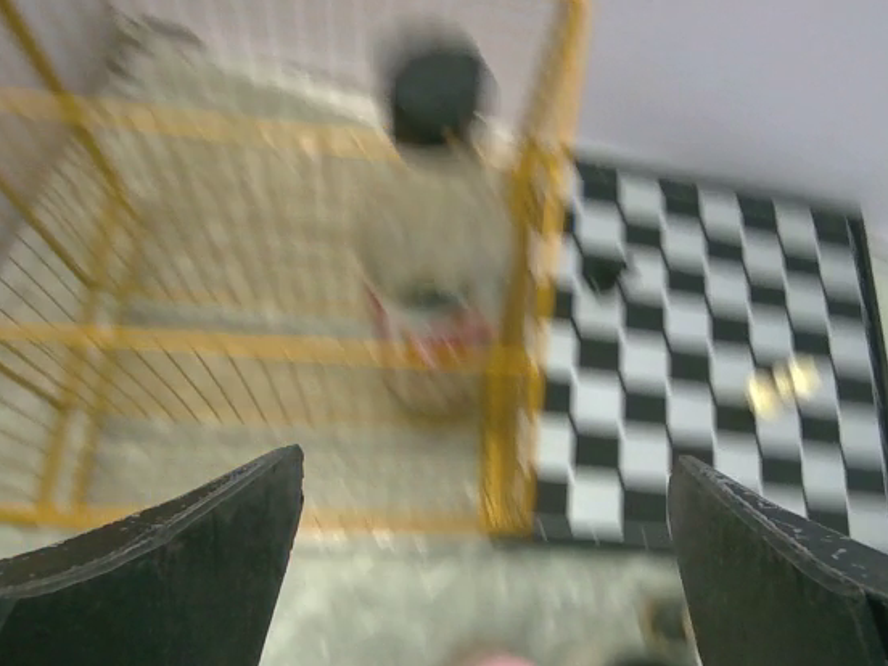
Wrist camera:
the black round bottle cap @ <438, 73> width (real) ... 1.1in.
